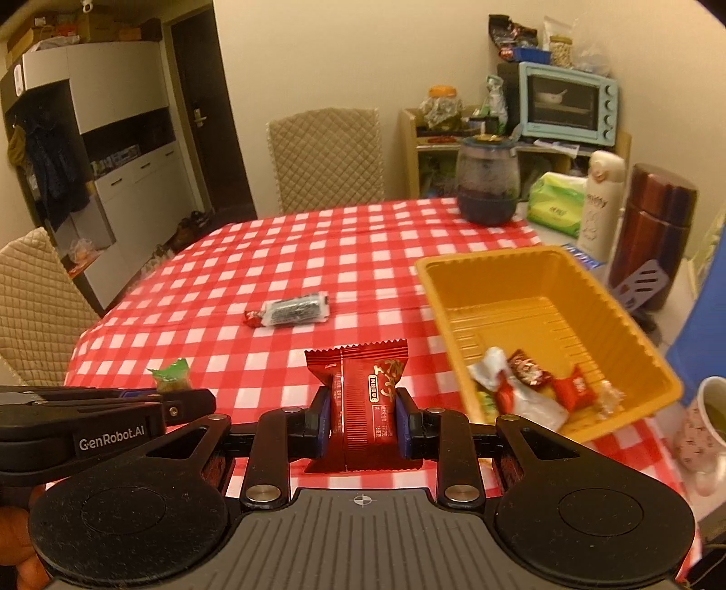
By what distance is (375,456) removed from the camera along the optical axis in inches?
4.51

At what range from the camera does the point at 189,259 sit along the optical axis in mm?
632

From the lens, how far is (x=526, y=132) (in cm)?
99.2

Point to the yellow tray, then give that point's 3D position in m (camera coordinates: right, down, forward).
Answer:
[590, 291], at (0.263, -0.026, 0.329)

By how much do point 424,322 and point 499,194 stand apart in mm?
312

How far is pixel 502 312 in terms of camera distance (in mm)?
401

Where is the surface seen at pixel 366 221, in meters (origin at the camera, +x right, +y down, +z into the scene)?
(0.007, -0.184, 0.663)

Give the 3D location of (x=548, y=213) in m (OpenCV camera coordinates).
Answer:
(0.358, -0.191, 0.565)

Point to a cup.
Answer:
(701, 422)

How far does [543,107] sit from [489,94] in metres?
0.231

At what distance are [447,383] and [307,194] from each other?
1.090 metres

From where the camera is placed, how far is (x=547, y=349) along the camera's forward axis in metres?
0.344

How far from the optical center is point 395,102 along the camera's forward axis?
3.945 feet

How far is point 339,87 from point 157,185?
195.8cm

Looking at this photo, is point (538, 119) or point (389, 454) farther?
point (538, 119)

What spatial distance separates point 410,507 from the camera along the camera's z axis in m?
0.053

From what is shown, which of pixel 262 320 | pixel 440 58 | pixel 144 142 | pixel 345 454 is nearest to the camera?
pixel 345 454

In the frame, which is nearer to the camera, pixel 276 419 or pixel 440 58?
pixel 276 419

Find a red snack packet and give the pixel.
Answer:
[363,400]

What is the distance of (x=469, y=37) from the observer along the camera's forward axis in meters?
1.004

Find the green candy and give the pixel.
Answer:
[171,376]
